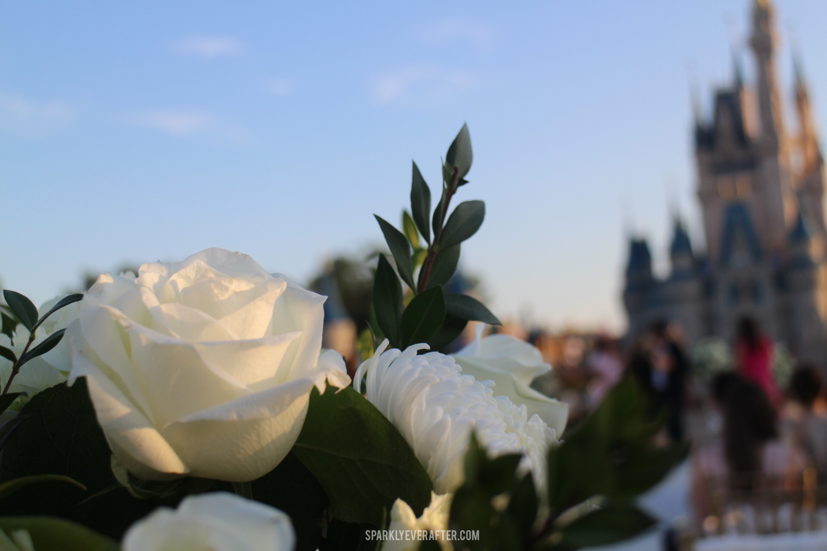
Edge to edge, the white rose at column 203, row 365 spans 9 cm.
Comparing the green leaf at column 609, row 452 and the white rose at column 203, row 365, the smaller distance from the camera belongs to the green leaf.
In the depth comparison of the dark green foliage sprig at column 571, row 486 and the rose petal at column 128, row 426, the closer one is the dark green foliage sprig.
